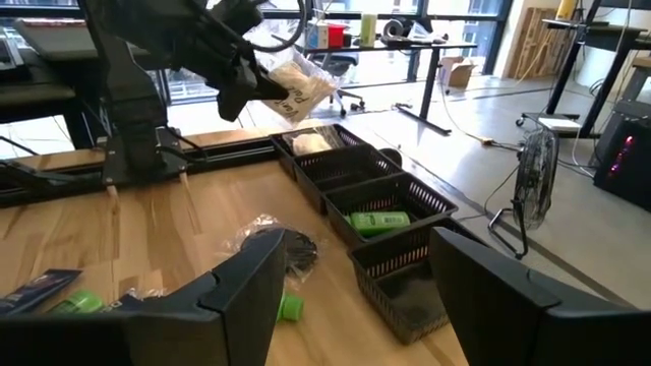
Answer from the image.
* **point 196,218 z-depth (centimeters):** 48.1
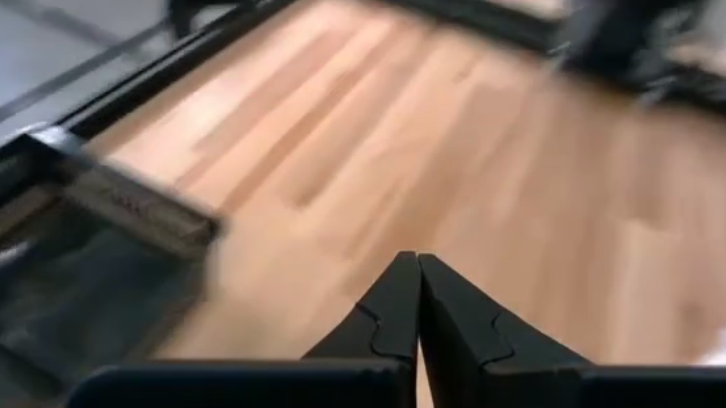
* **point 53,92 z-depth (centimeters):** 164.6
